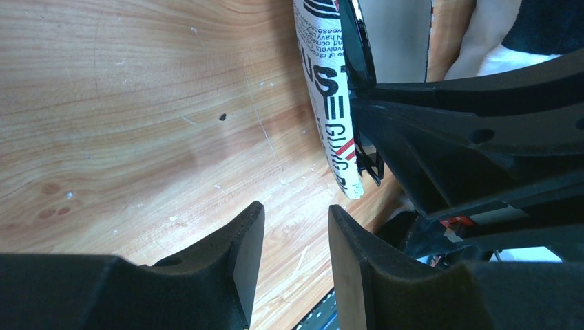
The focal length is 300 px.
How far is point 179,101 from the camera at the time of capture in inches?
5.39

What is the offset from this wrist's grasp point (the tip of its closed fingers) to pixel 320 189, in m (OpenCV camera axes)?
(0.021, 0.000, 0.114)

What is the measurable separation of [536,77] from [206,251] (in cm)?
14.4

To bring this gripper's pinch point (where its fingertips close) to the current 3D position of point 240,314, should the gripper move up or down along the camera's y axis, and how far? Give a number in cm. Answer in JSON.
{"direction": "down", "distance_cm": 2.5}

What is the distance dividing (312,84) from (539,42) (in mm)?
259

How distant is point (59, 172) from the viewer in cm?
11.3

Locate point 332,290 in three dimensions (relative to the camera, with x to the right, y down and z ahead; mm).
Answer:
(47, 164, 396)

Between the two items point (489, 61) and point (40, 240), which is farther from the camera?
point (489, 61)

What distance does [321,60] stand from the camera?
5.02 inches

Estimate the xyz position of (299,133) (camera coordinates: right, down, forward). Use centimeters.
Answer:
(0.1, -2.5, 21.0)

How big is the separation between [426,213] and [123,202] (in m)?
0.155

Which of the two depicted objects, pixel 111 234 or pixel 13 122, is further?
pixel 111 234

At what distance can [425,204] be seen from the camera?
0.166m

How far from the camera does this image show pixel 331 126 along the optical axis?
0.153 meters

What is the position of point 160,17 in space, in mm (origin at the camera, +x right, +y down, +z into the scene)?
(-54, -60, 117)

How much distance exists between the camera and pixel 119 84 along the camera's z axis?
116 millimetres

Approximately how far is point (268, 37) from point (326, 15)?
52mm

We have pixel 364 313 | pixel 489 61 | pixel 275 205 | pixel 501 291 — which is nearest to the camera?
pixel 501 291

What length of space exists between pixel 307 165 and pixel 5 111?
0.568ft

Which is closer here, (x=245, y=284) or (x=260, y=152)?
(x=245, y=284)

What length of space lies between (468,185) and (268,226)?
14.0 cm

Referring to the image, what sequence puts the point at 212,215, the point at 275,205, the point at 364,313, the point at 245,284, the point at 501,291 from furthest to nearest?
1. the point at 275,205
2. the point at 212,215
3. the point at 245,284
4. the point at 364,313
5. the point at 501,291

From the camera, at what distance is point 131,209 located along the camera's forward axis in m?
0.140

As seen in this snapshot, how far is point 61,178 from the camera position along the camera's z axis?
114 mm

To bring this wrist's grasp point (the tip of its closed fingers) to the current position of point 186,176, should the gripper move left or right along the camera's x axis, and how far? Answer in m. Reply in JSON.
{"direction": "left", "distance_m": 0.057}

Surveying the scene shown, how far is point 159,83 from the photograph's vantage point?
12.7 cm

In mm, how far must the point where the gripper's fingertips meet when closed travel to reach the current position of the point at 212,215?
61
